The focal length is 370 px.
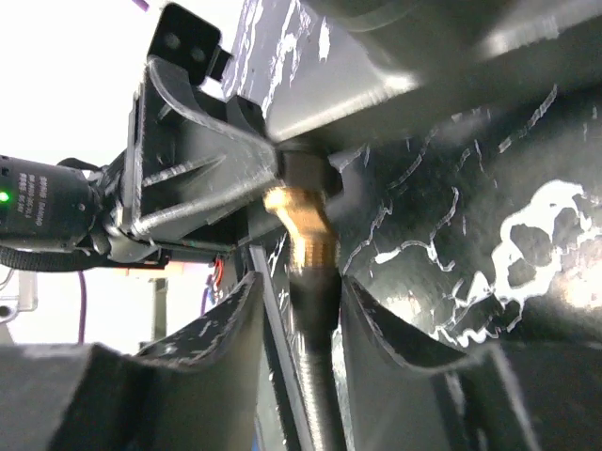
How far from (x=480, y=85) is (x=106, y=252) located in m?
0.253

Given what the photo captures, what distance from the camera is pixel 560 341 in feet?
0.359

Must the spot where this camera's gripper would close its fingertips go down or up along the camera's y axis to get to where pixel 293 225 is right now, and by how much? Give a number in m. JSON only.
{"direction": "up", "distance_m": 0.021}

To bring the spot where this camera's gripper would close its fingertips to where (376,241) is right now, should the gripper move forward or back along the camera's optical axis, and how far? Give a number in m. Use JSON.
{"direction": "forward", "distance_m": 0.045}

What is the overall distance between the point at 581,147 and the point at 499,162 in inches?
1.06

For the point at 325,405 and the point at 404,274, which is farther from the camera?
the point at 404,274

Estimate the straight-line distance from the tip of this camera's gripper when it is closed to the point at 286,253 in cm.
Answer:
14.9

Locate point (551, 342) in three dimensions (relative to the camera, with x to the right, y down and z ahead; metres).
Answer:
(0.075, 0.035, 0.111)

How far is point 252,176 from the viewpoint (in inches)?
5.66

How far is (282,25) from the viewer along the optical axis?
36.0 cm

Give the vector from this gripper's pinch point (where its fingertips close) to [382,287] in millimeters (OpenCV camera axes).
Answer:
(41, 10, 37)

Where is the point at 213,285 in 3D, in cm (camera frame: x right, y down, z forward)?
(-12.2, 7.4, 49.0)

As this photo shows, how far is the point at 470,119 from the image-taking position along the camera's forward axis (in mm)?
147

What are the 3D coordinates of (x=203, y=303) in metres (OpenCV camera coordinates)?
(-0.145, 0.107, 0.528)

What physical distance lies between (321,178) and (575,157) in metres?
0.083

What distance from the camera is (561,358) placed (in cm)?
3.3

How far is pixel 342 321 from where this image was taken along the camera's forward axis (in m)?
0.093

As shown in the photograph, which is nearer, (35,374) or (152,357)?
(35,374)

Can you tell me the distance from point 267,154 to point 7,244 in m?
0.180

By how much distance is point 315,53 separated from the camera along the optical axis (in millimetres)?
285

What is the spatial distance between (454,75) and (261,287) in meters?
0.084

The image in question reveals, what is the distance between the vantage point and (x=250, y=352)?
0.085 m

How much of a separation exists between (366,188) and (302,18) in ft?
0.645

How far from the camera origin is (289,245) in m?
0.295

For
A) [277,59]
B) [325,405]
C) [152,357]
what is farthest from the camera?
[277,59]

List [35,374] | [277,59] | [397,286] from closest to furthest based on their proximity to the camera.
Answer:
[35,374] < [397,286] < [277,59]

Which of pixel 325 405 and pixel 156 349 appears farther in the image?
pixel 325 405
